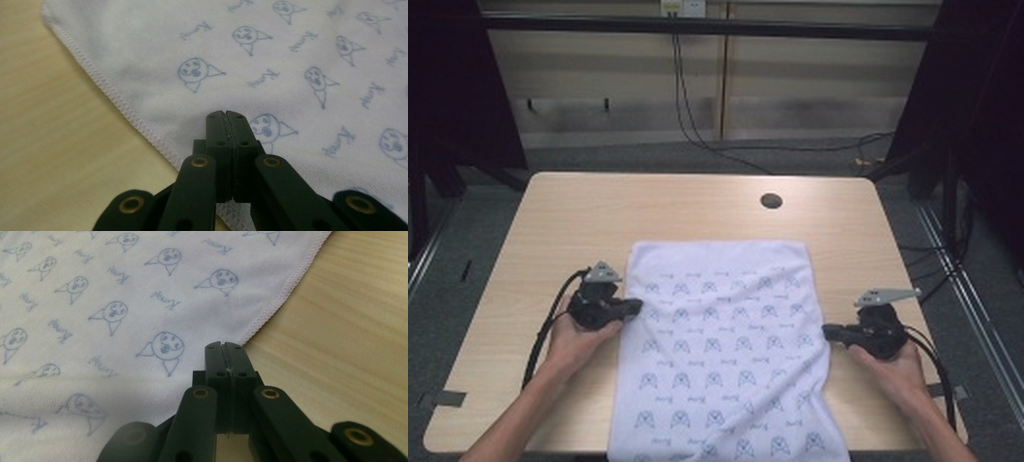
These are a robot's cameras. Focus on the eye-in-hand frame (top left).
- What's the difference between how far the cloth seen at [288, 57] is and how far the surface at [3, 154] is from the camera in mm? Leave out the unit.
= 51
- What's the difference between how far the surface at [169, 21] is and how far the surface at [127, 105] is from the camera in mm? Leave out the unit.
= 45
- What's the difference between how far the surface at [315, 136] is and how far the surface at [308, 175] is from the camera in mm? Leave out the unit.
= 20
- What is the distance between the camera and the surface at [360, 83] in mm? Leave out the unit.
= 172
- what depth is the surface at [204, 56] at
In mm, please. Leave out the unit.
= 151
